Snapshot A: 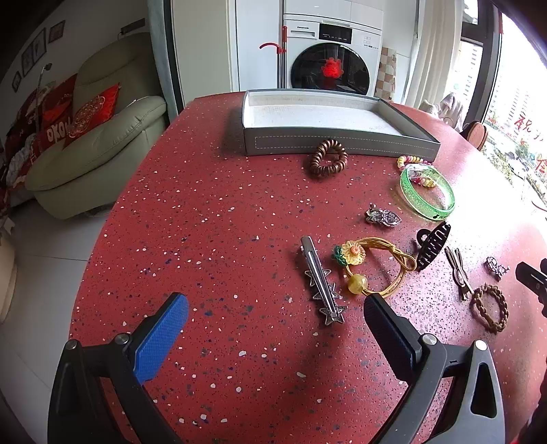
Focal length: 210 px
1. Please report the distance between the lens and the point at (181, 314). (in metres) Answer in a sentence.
From the viewpoint of this photo, the point at (181, 314) is 0.098 m away.
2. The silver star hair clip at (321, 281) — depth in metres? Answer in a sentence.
The depth at the silver star hair clip at (321, 281) is 0.132 m.
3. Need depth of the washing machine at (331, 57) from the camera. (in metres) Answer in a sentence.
The depth at the washing machine at (331, 57) is 0.883 m.
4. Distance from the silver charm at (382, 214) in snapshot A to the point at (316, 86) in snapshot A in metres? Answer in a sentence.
A string stretched from the point at (316, 86) in snapshot A to the silver charm at (382, 214) in snapshot A would measure 1.252 m.
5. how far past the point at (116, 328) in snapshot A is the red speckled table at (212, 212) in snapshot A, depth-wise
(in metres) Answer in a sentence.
Behind the point at (116, 328) in snapshot A, at a greater camera distance, sits the red speckled table at (212, 212) in snapshot A, by 0.070 m.
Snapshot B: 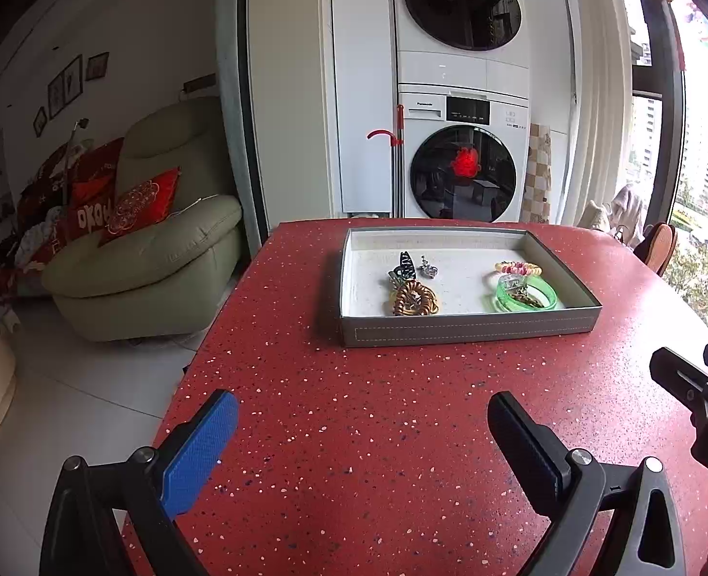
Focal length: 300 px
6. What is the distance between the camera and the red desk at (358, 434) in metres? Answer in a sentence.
The range from the camera to the red desk at (358, 434) is 0.202 m.
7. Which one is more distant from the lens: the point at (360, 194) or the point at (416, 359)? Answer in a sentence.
Between the point at (360, 194) and the point at (416, 359), the greater distance from the camera belongs to the point at (360, 194).
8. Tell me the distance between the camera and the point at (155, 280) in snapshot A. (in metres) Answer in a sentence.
The point at (155, 280) in snapshot A is at a depth of 0.141 m.
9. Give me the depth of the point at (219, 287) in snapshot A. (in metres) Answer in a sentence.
The point at (219, 287) in snapshot A sits 0.139 m from the camera.
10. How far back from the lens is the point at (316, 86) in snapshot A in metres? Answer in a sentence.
The depth of the point at (316, 86) in snapshot A is 1.045 m.
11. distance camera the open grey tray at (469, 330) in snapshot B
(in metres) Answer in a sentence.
From the lens, the open grey tray at (469, 330) in snapshot B is about 0.263 m away.
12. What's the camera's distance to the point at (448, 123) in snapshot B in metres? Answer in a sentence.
The depth at the point at (448, 123) in snapshot B is 1.091 m.
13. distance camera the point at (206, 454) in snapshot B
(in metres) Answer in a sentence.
The camera's distance to the point at (206, 454) in snapshot B comes out to 0.078 m.
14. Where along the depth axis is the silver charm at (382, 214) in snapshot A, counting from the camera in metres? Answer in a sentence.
The photo places the silver charm at (382, 214) in snapshot A at a depth of 0.171 m.
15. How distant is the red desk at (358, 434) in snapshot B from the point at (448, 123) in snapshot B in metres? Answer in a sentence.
A string stretched from the point at (448, 123) in snapshot B to the red desk at (358, 434) in snapshot B would measure 1.267 m.
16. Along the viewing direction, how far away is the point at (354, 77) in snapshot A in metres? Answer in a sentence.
The point at (354, 77) in snapshot A is at a depth of 0.975 m.
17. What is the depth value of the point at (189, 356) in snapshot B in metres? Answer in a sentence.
The point at (189, 356) in snapshot B appears at a camera distance of 1.030 m.
